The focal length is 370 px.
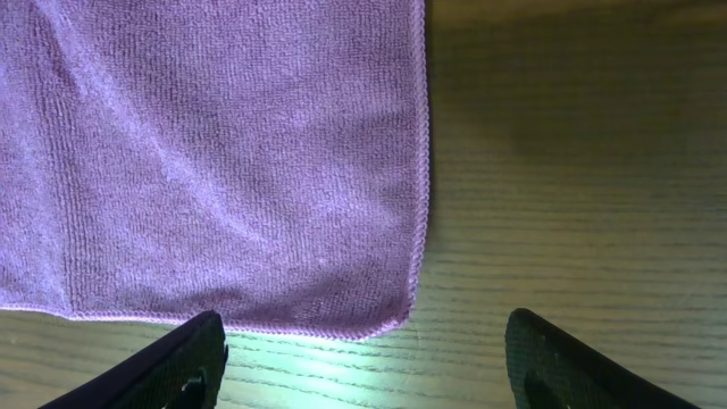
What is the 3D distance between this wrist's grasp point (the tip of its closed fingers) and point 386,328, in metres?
0.039

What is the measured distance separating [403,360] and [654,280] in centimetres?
10.7

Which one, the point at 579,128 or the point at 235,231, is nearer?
the point at 579,128

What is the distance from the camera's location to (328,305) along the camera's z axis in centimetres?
15.0

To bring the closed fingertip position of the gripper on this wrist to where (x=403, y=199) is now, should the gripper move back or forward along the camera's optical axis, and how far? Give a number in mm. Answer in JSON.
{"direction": "forward", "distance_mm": 50}

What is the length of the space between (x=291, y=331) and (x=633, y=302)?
0.454 feet

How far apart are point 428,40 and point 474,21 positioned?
1.7 cm

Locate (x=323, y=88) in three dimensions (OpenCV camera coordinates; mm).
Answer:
(-14, -44, 142)

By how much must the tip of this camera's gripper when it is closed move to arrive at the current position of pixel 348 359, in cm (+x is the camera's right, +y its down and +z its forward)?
(-0.5, 3.8, 7.6)

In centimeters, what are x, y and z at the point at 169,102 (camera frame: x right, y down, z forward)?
(-7.8, -4.1, 15.1)

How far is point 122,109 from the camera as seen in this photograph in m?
0.156

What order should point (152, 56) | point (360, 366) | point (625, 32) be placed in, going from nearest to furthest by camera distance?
point (625, 32), point (152, 56), point (360, 366)

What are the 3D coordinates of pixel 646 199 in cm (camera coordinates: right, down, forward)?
(10.8, -0.1, 13.8)

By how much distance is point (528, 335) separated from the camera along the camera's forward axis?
0.081 meters

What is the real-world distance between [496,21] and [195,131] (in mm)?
124

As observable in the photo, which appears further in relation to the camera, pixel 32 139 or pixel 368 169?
pixel 32 139

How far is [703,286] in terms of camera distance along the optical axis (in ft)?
0.465

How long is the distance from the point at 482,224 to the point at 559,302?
0.046 m

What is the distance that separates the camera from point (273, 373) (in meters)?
0.178

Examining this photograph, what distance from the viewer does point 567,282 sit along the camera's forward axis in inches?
5.85

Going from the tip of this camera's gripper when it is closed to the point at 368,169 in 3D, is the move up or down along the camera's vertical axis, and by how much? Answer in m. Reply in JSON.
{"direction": "up", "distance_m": 0.048}

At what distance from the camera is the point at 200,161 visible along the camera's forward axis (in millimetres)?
155

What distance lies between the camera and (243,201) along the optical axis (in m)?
0.155

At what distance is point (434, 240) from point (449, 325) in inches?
1.54

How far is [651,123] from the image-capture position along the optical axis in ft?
0.435

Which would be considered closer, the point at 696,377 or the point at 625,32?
the point at 625,32

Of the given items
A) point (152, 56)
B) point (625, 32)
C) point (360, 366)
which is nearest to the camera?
point (625, 32)
